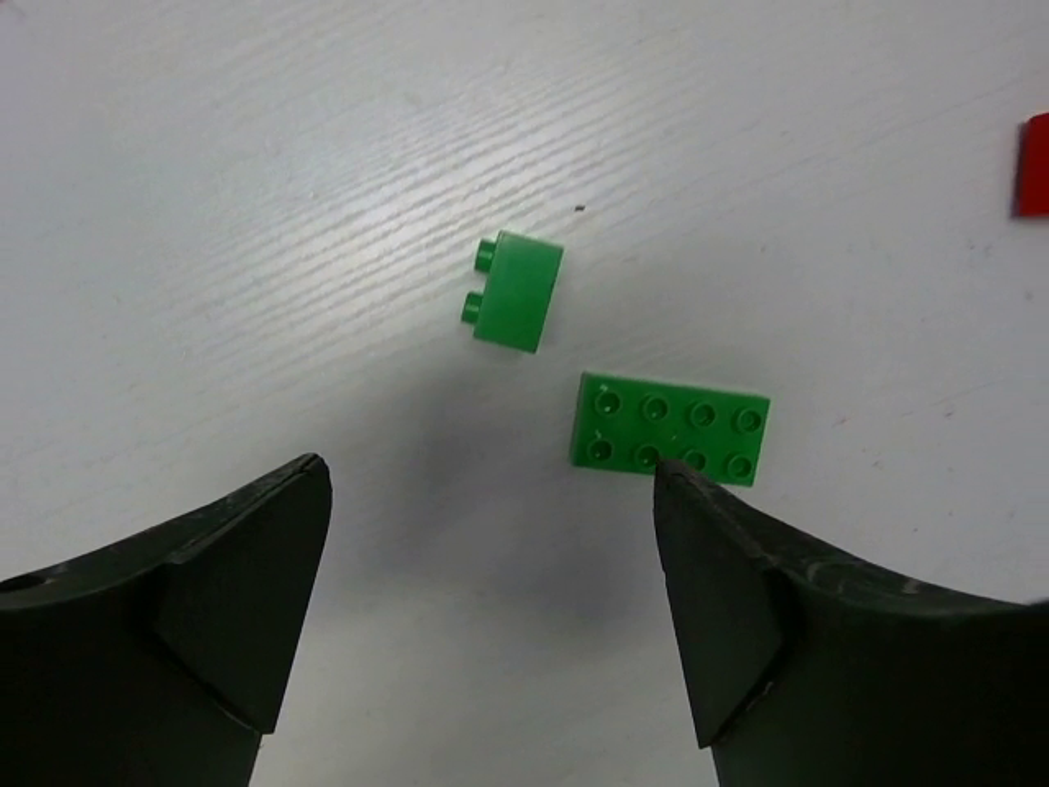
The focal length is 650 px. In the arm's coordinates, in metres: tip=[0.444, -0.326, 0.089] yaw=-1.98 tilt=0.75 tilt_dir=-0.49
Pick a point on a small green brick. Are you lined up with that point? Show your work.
Small green brick: at (635, 425)
Where the gripper would land if lowered straight down: (483, 420)
Offset right in the image ≈ 0.051 m
Offset up in the image ≈ -0.001 m
Image right, in the arm's axes = (cos(yaw), sin(yaw)) = (cos(-1.98), sin(-1.98)) = (-0.398, -0.917)
Image up, in the arm's axes = (-sin(yaw), cos(yaw)) = (0.917, -0.398)
Move = offset right × image right + offset up × image up = 0.051 × (-0.398, -0.917) + (-0.001) × (0.917, -0.398) = (-0.021, -0.046) m
Target = tip + move = (0.444, -0.326) + (-0.021, -0.046) = (0.423, -0.372) m
Length of the move = √((-0.021)² + (-0.046)²) = 0.051 m
Lined up (within 0.02 m)? 0.051 ≥ 0.02, so no
